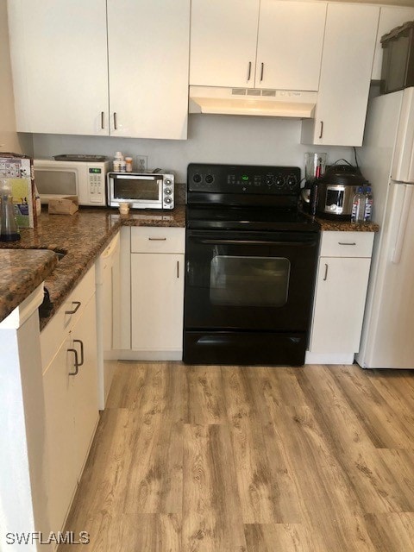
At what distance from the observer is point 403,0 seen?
2.59 meters

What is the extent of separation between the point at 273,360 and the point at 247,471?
0.98 meters

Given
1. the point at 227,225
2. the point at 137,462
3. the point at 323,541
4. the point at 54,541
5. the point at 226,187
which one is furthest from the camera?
the point at 226,187

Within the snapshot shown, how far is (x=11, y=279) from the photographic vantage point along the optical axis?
2.78 feet

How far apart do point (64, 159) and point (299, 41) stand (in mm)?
1611

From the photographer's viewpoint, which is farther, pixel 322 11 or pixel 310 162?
pixel 310 162

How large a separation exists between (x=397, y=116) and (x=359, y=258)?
83 cm

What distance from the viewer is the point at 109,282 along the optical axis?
2.20 meters

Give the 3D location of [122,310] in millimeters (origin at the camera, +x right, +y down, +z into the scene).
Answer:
(-518, 210, 2689)

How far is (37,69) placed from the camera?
2.58 m

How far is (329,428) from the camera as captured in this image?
86.9 inches

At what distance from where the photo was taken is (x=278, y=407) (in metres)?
2.36

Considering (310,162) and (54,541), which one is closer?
(54,541)

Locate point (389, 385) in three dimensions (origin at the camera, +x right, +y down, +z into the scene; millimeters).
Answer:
(1104, 666, 2643)

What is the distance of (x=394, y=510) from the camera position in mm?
1717

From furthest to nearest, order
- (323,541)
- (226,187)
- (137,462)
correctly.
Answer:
(226,187) → (137,462) → (323,541)

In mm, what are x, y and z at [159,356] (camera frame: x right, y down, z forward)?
(-304, 522, 2826)

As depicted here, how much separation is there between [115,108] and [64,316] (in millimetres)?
1745

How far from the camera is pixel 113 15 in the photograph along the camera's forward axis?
8.30 ft

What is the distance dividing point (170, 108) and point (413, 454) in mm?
2306

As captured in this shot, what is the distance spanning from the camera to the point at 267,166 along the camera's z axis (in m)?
3.01

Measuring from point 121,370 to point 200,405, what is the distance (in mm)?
610

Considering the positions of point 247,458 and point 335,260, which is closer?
point 247,458
